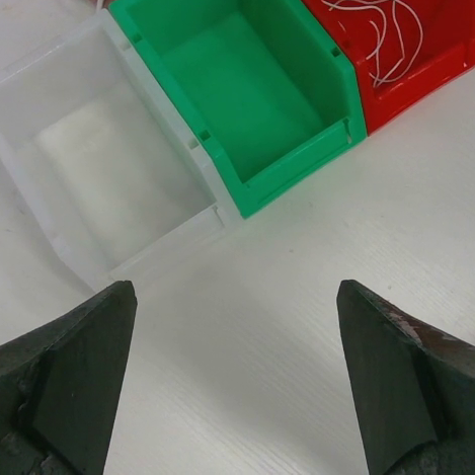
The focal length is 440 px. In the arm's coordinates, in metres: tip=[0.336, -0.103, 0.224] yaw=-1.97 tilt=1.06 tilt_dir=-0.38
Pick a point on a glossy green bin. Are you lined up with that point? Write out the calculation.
Glossy green bin: pixel (250, 67)
Where the gripper would land if lowered vertically: (249, 302)
Error right in the picture ≈ 0.004 m
Error up in the picture ≈ 0.208 m
Picture right, in the arm's axes = (cos(yaw), sin(yaw)) = (cos(-1.97), sin(-1.97)) = (-0.389, -0.921)
Picture up, in the arm's axes = (-sin(yaw), cos(yaw)) = (0.921, -0.389)
Move = error right * picture right + error up * picture up = 0.004 * (-0.389, -0.921) + 0.208 * (0.921, -0.389) = (0.190, -0.085) m
New position = tip + move = (0.336, -0.103) + (0.190, -0.085) = (0.526, -0.188) m
Distance to move = sqrt(0.190^2 + (-0.085)^2) = 0.208 m
Lined up (within 0.02 m)? 0.208 >= 0.02, so no
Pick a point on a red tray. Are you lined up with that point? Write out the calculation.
Red tray: pixel (450, 8)
Where the gripper would land if lowered vertically: (249, 302)
Error right in the picture ≈ 0.167 m
Error up in the picture ≈ 0.232 m
Picture right, in the arm's axes = (cos(yaw), sin(yaw)) = (cos(-1.97), sin(-1.97)) = (-0.389, -0.921)
Picture up, in the arm's axes = (-sin(yaw), cos(yaw)) = (0.921, -0.389)
Move = error right * picture right + error up * picture up = 0.167 * (-0.389, -0.921) + 0.232 * (0.921, -0.389) = (0.149, -0.244) m
New position = tip + move = (0.336, -0.103) + (0.149, -0.244) = (0.485, -0.347) m
Distance to move = sqrt(0.149^2 + (-0.244)^2) = 0.286 m
Lined up (within 0.02 m)? 0.286 >= 0.02, so no
